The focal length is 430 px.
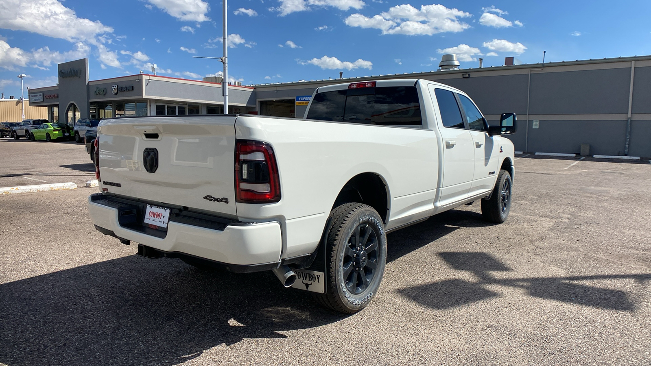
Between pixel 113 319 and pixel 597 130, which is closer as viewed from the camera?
pixel 113 319

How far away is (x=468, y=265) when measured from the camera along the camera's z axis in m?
4.59

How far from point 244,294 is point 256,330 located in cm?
69

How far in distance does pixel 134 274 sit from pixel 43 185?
6005mm

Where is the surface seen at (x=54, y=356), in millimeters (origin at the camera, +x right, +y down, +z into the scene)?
(-1691, 1084, 2682)

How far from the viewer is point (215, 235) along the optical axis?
260 centimetres

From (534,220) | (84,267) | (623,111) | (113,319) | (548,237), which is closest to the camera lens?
(113,319)

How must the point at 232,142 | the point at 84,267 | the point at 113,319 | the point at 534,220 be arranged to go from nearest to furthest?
the point at 232,142
the point at 113,319
the point at 84,267
the point at 534,220

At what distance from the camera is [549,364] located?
2652 millimetres

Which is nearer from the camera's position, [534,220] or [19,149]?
[534,220]

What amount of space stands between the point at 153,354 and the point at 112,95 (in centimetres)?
3470

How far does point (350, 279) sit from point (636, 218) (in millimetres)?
6185

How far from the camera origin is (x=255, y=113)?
3773 mm

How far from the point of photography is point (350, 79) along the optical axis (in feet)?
101

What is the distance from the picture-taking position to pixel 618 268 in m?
4.53

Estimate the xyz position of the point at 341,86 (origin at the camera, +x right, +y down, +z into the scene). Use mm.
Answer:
(195, -1141, 5102)

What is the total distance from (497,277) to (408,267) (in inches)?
34.0

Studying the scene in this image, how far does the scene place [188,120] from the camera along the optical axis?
280cm

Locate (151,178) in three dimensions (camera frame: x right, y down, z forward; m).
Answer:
(-1.27, -0.03, 3.13)

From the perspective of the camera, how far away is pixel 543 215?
287 inches

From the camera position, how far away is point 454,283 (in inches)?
159

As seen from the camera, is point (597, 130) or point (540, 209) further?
point (597, 130)

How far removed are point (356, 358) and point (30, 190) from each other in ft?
27.4
